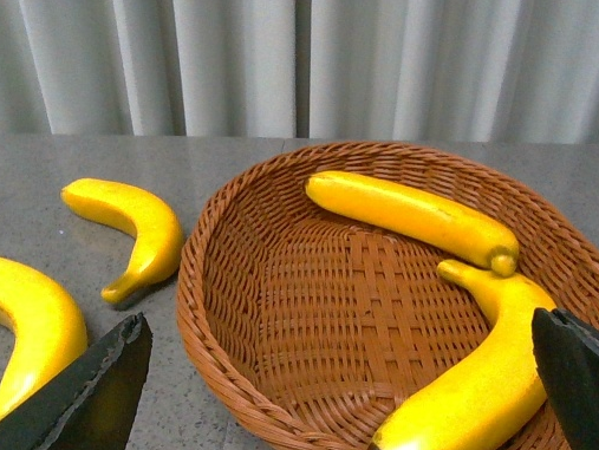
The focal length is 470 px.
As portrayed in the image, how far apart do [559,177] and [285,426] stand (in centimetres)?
50.2

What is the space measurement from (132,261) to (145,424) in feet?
0.430

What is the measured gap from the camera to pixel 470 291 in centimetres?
33.3

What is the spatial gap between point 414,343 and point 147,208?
0.244 metres

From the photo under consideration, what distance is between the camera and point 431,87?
651 millimetres

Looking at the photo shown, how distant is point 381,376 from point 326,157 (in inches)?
8.52

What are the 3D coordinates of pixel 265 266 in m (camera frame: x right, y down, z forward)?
(-0.027, 0.032, 0.369)

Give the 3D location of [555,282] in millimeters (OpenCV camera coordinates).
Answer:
(166, 38, 307)

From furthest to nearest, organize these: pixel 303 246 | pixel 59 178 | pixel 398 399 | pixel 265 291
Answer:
pixel 59 178, pixel 303 246, pixel 265 291, pixel 398 399

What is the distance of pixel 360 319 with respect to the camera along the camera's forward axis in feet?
1.057

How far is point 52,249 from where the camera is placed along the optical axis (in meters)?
0.408

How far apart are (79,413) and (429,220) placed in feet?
1.107

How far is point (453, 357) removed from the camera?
11.58 inches

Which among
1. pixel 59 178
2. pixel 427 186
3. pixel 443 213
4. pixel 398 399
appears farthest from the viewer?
pixel 59 178

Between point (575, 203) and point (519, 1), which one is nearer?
point (575, 203)

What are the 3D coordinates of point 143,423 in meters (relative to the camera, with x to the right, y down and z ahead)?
(-0.088, 0.112, 0.262)

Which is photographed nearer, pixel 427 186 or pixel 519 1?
pixel 427 186

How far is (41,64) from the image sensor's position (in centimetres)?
61.5

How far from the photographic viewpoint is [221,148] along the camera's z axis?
0.626m

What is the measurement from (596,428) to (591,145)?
68.6cm

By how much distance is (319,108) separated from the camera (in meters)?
0.647

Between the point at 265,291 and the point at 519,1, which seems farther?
the point at 519,1

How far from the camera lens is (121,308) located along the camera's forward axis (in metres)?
0.344
